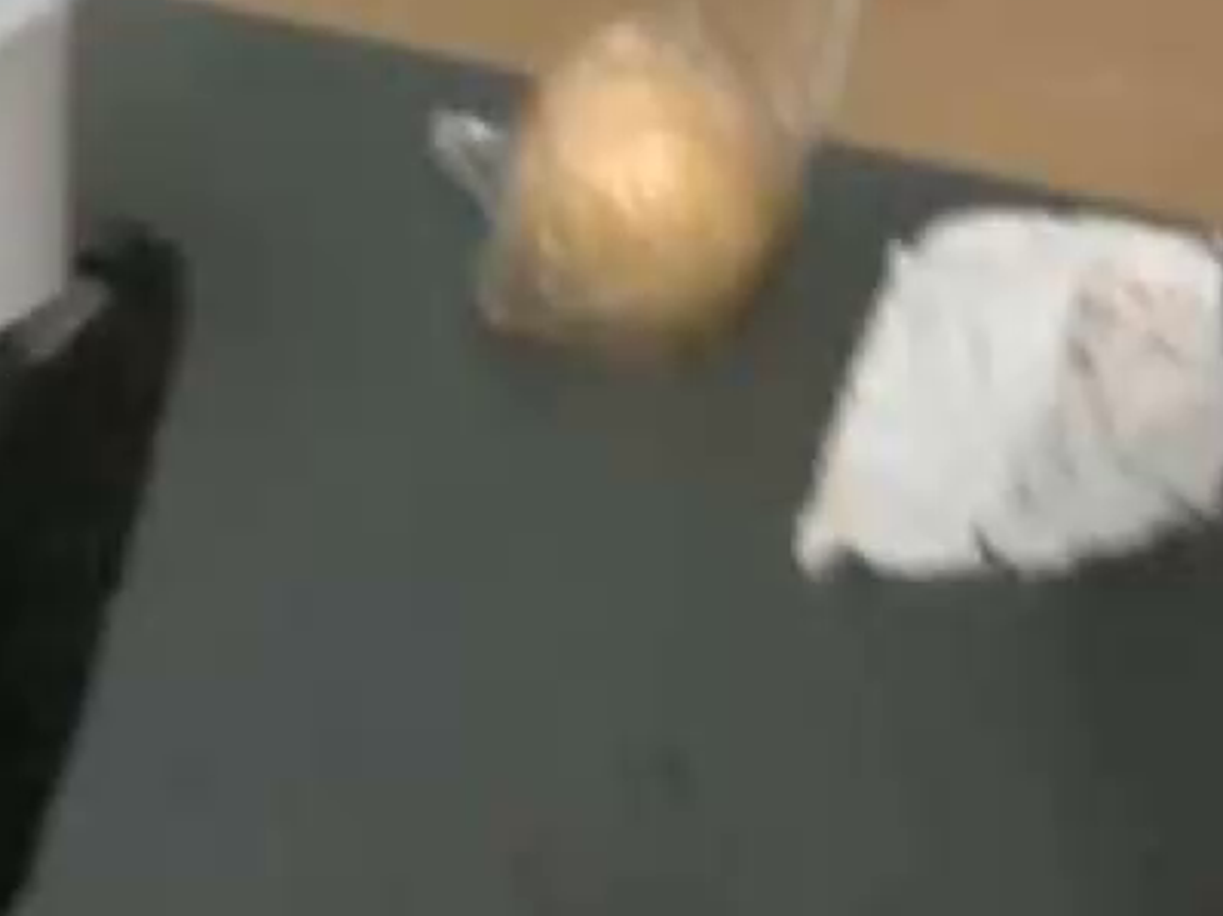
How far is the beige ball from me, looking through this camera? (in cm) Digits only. 40.5
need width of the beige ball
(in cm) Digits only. 7.7
